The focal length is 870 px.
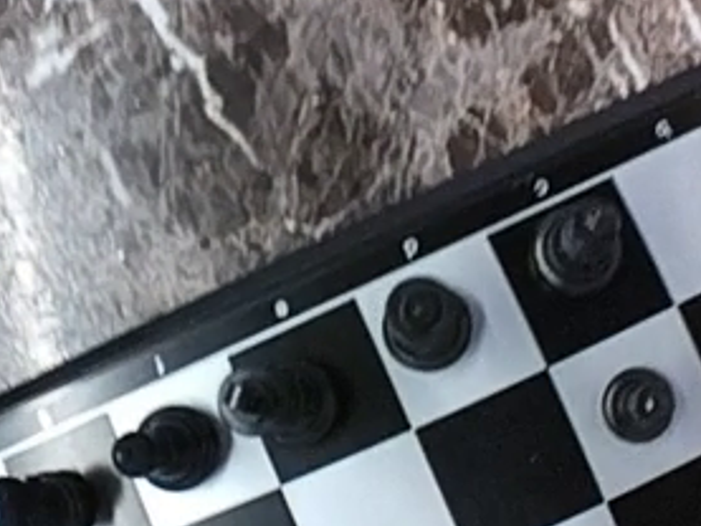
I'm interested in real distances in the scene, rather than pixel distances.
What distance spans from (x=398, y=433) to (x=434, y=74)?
0.292ft

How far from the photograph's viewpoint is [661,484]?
174mm

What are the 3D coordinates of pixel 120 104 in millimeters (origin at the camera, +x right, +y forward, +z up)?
(-61, 224, 43)

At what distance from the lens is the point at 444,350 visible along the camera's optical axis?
180 millimetres

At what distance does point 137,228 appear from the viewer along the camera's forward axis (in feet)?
0.714

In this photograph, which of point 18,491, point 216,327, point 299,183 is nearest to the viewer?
point 18,491

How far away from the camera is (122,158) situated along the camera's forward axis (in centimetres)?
22.2

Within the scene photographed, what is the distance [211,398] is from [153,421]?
0.014 m

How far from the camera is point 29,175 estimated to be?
22.5cm

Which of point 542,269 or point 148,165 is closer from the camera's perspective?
point 542,269

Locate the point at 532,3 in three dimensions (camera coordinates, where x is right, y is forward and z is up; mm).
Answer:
(47, 213, 66)

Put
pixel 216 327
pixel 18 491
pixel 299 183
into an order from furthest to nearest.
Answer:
pixel 299 183
pixel 216 327
pixel 18 491

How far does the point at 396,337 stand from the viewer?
18.0cm

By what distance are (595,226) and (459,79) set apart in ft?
0.187

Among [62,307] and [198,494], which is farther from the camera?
[62,307]

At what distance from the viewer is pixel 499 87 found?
0.210 meters

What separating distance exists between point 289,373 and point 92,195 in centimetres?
8.1

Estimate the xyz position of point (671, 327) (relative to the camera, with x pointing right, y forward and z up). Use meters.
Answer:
(0.070, 0.179, -0.013)

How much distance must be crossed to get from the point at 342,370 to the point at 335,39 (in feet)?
0.284

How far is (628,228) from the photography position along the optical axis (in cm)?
18.4

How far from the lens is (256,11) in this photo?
0.731 feet

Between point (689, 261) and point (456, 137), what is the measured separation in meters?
0.064
